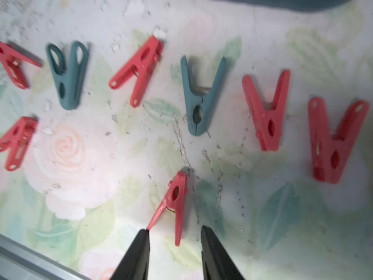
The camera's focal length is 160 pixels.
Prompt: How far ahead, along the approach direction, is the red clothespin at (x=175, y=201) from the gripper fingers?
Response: 34 mm.

